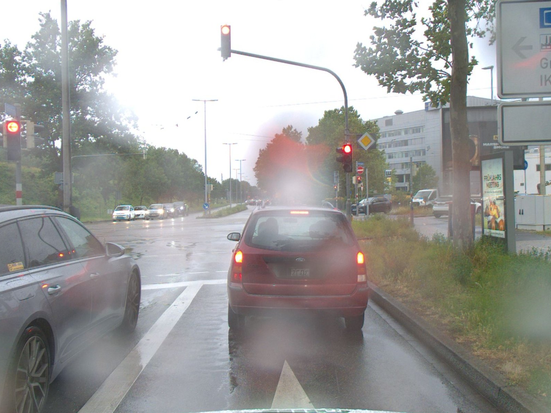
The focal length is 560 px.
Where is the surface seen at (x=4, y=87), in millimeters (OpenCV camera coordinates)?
(-28858, -12127, 59262)

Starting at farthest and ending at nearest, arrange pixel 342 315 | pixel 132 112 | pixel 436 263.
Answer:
pixel 132 112
pixel 436 263
pixel 342 315

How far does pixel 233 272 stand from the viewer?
6033 millimetres

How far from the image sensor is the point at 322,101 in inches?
655

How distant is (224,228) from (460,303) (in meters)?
3.27

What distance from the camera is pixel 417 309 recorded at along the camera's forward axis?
292 inches

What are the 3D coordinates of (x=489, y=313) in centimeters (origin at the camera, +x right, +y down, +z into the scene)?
(242, 115, 630)

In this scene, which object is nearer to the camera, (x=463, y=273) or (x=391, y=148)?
(x=391, y=148)

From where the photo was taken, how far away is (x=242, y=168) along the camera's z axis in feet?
20.2

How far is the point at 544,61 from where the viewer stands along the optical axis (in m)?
6.71

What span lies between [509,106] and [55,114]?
6970 centimetres

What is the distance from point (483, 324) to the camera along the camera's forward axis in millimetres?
6992

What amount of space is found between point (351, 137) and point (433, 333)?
11.0 m

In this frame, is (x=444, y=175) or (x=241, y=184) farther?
(x=444, y=175)

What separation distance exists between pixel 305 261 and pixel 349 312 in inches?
28.2

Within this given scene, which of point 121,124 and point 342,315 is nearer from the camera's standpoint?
point 342,315

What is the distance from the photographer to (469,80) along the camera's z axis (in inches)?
275

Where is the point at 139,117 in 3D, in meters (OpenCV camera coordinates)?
(-16.15, -10.05, 66.19)

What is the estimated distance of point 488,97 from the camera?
273 inches

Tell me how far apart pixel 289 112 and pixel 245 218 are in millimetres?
11107

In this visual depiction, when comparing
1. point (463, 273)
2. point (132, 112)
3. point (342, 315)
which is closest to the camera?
point (342, 315)

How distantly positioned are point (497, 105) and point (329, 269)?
2987 millimetres

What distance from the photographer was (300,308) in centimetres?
600
